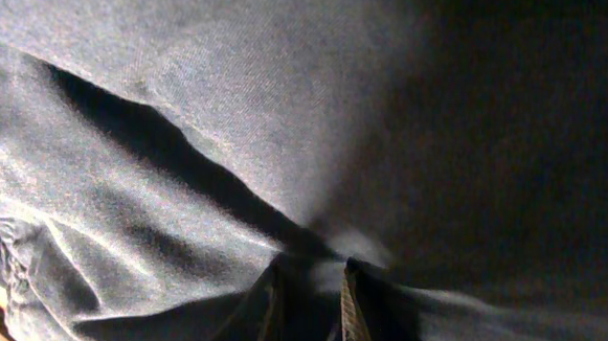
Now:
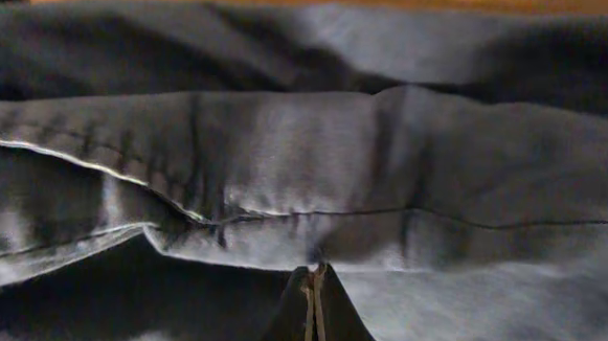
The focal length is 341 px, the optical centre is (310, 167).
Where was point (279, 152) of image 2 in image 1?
out of view
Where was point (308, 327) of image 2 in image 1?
on the gripper
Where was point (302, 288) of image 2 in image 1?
on the gripper
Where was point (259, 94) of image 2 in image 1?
out of view
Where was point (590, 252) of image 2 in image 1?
out of view
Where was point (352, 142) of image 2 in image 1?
out of view
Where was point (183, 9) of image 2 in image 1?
out of view
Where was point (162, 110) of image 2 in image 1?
out of view
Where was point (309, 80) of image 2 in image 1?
out of view
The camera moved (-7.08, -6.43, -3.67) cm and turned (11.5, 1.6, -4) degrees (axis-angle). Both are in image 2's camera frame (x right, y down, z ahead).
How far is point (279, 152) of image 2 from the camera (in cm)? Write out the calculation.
Match in image 1: out of view, so can't triangulate
Estimated depth ≈ 10.9 cm
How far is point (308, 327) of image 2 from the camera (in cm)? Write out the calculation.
Match in image 1: it moves with the camera, so can't triangulate
Estimated depth ≈ 6.6 cm
